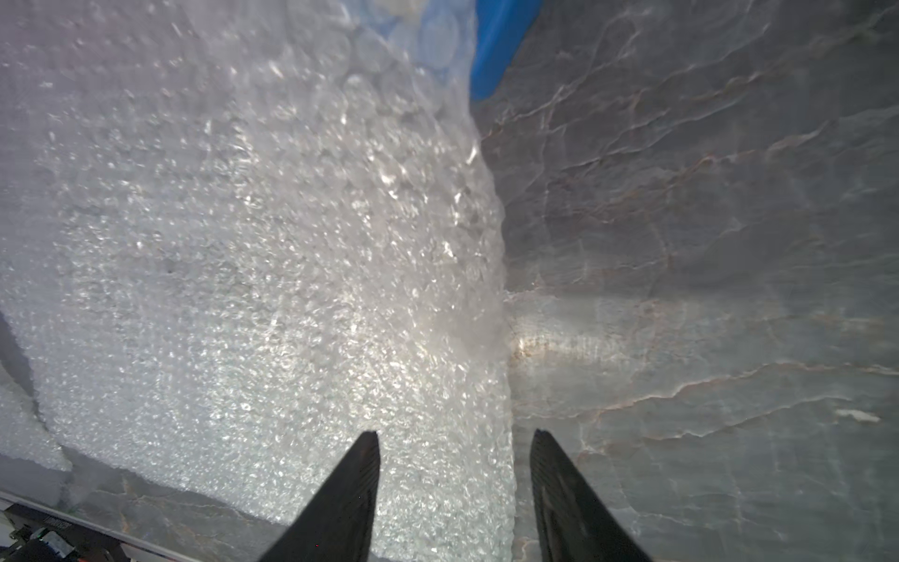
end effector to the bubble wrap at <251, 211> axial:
89 millimetres.
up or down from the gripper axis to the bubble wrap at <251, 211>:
Up.
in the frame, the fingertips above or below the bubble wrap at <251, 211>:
Below.
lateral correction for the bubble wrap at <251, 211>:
Left.
